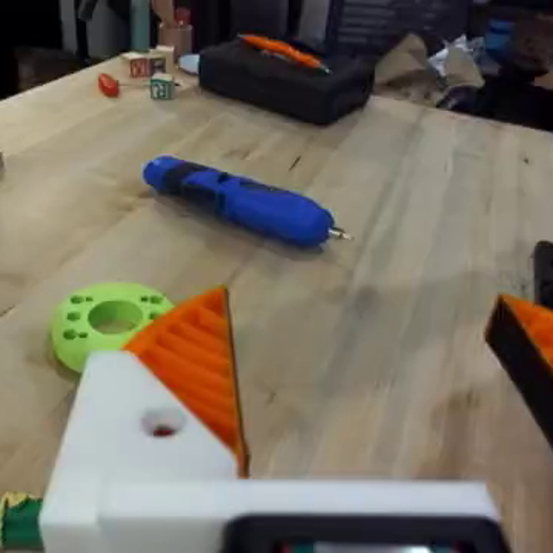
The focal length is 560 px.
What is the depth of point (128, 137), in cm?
71.3
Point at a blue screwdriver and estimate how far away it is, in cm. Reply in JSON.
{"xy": [275, 212], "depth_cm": 51.5}
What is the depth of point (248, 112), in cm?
82.4
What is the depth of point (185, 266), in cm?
49.2
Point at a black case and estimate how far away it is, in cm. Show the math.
Pixel: (248, 76)
Opposite edges: (200, 69), (367, 97)
Apparent size = √((367 − 200)² + (97 − 69)²) = 169 px
Actual size ≈ 26.1 cm
Depth = focal length × actual size ÷ apparent size = 560 × 26.1 ÷ 169 = 86.5 cm
